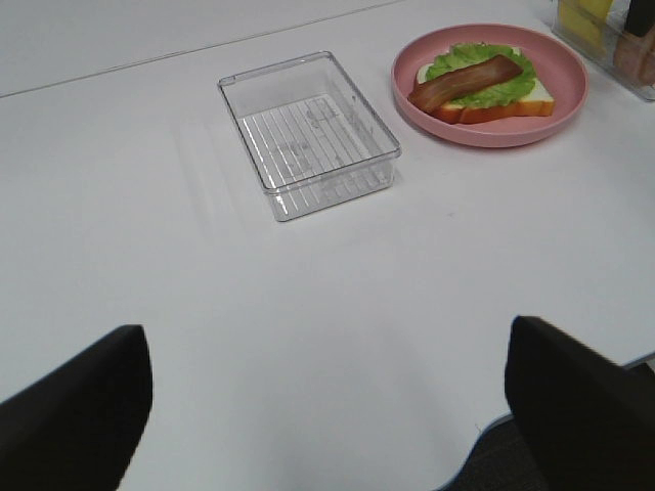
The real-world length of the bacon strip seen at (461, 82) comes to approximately 4.8 inches.
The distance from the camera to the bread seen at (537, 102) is 21.2 inches.
